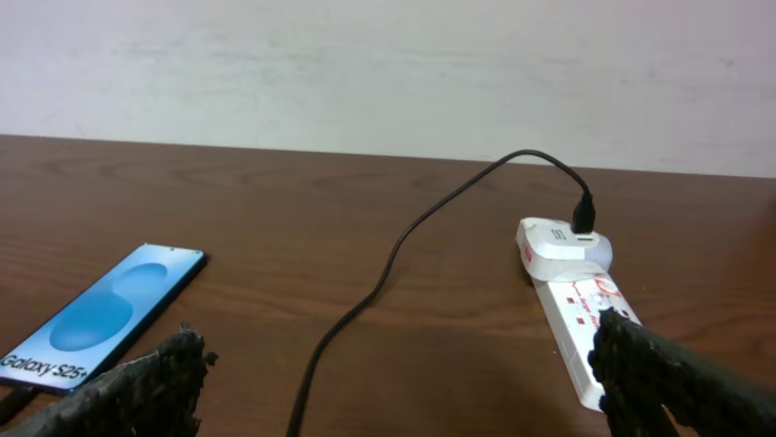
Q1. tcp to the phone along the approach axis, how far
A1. 15.3 cm.

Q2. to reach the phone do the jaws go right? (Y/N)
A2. N.

